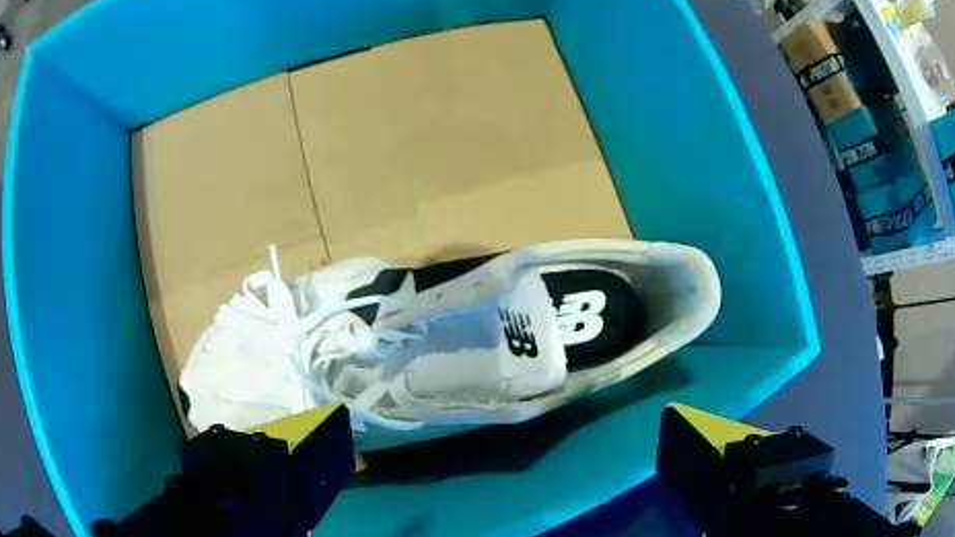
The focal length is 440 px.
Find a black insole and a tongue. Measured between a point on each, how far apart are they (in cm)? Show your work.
Black insole: pixel (599, 311), depth ~ 25.1 cm
Tongue: pixel (494, 348), depth ~ 17.9 cm
Gap in the image plane ~ 6.0 cm
Depth gap = 25.1 - 17.9 = 7.2 cm
Total distance = sqrt(gap in the image plane**2 + depth gap**2) = sqrt(6.0**2 + 7.2**2) = 9.4 cm
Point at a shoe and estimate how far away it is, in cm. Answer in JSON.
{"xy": [445, 348], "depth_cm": 17.9}
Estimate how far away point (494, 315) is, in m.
0.182
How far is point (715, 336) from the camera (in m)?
0.256
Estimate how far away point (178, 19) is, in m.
0.169
